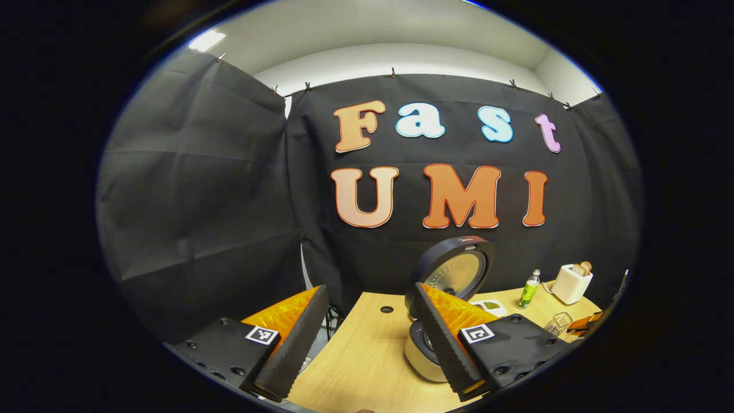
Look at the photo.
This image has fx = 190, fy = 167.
[INFO] measured depth of the spot at pixel x=396, y=158 (centimeters): 80.1
[INFO] measured depth of the spot at pixel x=440, y=253 (centimeters): 32.3
[INFO] measured depth of the spot at pixel x=358, y=144 (centimeters): 84.4
[INFO] measured depth of the spot at pixel x=334, y=215 (centimeters): 94.8
[INFO] measured depth of the spot at pixel x=362, y=273 (centimeters): 95.2
[INFO] measured depth of the spot at pixel x=473, y=238 (centimeters): 33.7
[INFO] depth reading for the spot at pixel x=244, y=111 (centimeters): 60.0
